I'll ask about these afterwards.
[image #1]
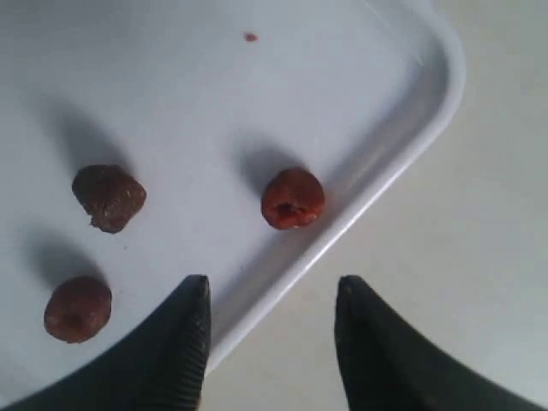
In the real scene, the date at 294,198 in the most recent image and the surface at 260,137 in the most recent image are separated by 3cm, point to point.
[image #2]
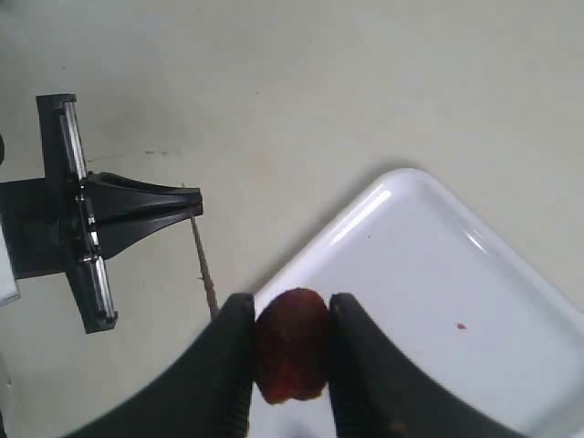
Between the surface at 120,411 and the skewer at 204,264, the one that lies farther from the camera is the skewer at 204,264.
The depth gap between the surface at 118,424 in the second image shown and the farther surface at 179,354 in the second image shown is 34cm.
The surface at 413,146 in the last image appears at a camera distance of 34cm.
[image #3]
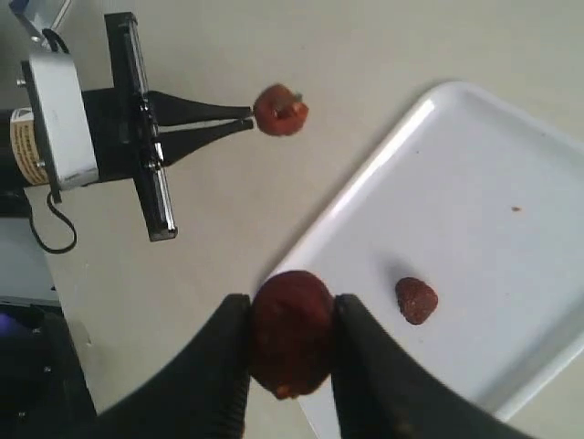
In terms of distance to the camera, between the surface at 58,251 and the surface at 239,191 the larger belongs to the surface at 58,251.
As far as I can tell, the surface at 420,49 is 39cm from the camera.
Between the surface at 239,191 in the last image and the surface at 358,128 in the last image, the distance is 15cm.
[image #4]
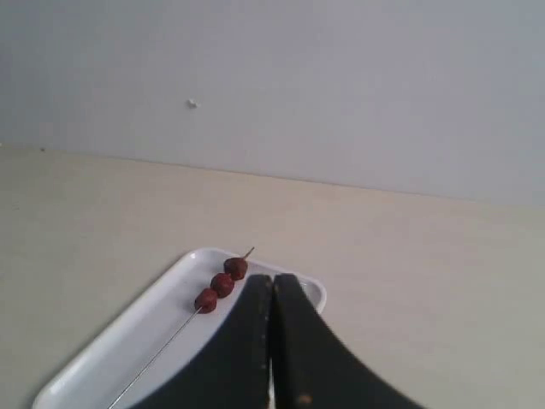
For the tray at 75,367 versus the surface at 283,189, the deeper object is the surface at 283,189.
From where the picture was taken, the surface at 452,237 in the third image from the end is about 30cm away.
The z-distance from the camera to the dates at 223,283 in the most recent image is 48cm.
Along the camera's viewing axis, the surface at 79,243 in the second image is 28cm out.
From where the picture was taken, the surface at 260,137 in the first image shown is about 18cm away.
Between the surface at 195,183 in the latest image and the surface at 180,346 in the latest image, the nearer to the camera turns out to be the surface at 180,346 in the latest image.
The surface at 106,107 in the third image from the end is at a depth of 59cm.
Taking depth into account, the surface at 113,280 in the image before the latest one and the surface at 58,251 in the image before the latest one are 17cm apart.
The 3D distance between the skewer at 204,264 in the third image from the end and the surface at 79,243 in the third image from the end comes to 15cm.
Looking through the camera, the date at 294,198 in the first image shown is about 17cm away.
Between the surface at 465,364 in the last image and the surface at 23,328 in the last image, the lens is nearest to the surface at 465,364 in the last image.
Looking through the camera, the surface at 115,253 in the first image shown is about 19cm away.
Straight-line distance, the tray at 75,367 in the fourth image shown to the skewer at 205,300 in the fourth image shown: 14cm.
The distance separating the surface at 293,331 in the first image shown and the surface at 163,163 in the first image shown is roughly 10cm.
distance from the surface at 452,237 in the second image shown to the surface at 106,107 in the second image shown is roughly 48cm
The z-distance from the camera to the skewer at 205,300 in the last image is 46cm.
